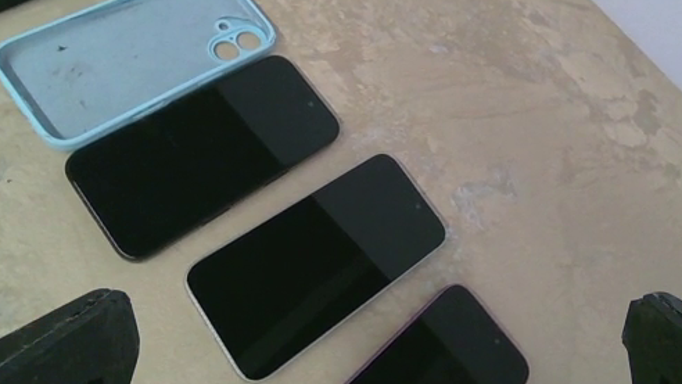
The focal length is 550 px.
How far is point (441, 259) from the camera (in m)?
0.34
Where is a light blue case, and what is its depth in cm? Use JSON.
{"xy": [96, 68], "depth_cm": 31.5}
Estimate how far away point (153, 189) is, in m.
0.29
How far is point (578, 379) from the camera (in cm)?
33.6
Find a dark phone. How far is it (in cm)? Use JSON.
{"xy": [272, 290], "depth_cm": 29.0}
